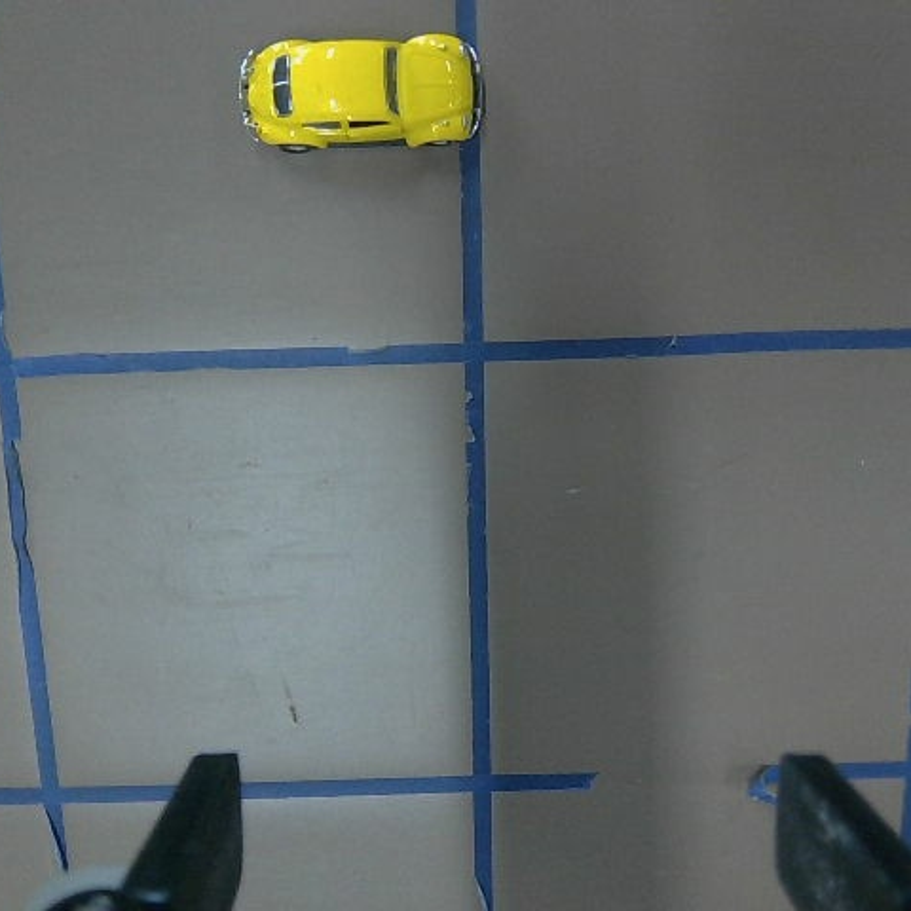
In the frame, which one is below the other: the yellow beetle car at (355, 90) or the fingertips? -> the fingertips
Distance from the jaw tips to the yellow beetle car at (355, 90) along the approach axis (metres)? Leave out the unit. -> 0.260
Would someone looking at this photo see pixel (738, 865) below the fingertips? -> yes
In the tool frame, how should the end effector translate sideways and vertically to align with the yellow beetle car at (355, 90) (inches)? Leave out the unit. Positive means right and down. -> [-1.9, -7.8]
